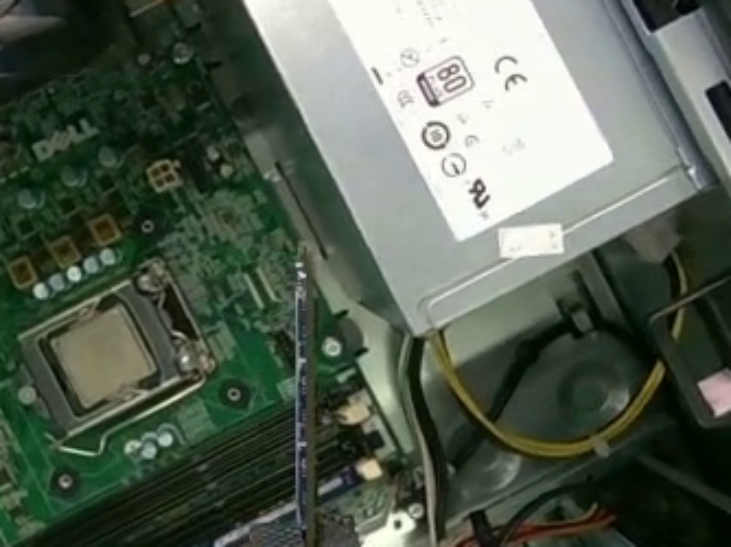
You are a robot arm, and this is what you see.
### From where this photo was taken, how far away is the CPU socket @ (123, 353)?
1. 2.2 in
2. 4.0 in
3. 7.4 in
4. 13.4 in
4

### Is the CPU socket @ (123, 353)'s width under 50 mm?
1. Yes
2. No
2

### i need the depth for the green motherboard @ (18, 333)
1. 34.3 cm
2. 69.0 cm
1

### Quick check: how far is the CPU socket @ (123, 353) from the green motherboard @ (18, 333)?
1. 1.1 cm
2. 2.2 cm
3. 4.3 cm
3

